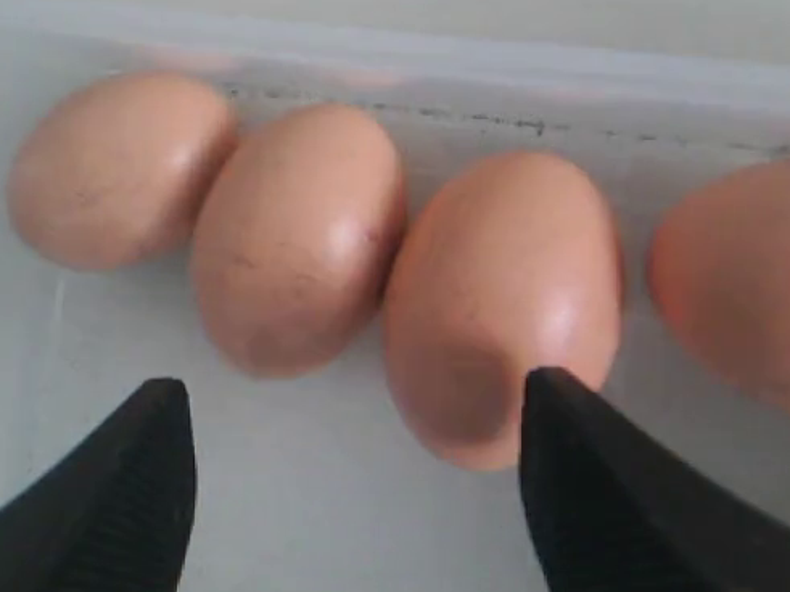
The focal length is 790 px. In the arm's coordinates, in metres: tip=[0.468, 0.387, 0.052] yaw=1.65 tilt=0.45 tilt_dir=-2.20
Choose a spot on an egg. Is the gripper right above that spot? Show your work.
Egg: pixel (506, 279)
Going straight down, the gripper lands at: (397, 390)
Error right in the image ≈ 0.019 m
Error up in the image ≈ 0.022 m
Image right, in the arm's axes = (cos(yaw), sin(yaw)) = (cos(1.65), sin(1.65)) = (-0.079, 0.997)
Image up, in the arm's axes = (-sin(yaw), cos(yaw)) = (-0.997, -0.079)
Move = error right × image right + error up × image up = 0.019 × (-0.079, 0.997) + 0.022 × (-0.997, -0.079) = (-0.023, 0.017) m
New position = tip + move = (0.468, 0.387) + (-0.023, 0.017) = (0.445, 0.404) m
Length of the move = √((-0.023)² + 0.017²) = 0.029 m
Lined up (within 0.02 m)? 0.029 ≥ 0.02, so no
